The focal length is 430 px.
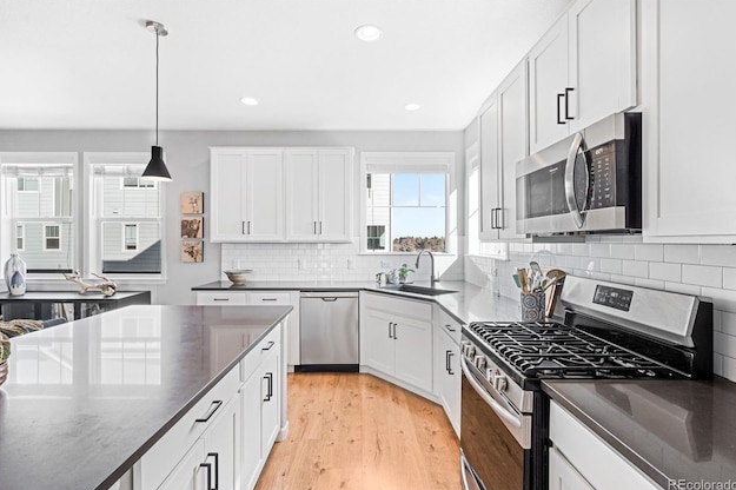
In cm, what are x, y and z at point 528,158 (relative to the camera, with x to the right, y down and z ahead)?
(78, -42, 206)

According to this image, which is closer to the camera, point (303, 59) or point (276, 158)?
point (303, 59)

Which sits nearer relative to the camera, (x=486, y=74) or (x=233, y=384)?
(x=233, y=384)

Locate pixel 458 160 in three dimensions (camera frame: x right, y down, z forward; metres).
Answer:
(1.01, -0.94, 4.72)

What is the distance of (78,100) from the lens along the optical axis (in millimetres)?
3756

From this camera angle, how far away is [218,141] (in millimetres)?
4752

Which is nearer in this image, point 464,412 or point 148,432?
point 148,432

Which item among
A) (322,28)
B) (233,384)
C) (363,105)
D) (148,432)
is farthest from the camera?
(363,105)

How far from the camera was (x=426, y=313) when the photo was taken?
11.3 ft

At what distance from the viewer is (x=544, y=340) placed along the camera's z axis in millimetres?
1752

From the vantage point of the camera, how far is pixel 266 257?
4.74 metres

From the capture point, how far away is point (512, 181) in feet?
7.87

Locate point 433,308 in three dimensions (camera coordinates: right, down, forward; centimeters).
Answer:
(52, 49, 335)

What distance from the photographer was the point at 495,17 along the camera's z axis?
2.33m

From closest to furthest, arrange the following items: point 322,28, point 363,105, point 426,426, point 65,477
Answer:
point 65,477
point 322,28
point 426,426
point 363,105

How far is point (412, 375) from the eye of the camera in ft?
11.8

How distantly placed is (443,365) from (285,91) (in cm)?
251

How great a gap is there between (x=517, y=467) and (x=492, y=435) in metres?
0.25

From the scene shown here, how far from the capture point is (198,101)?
3.78m

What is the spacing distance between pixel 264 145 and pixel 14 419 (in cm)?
405

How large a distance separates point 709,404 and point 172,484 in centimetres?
144

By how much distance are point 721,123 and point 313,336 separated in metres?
3.64

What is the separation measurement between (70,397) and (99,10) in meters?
2.12
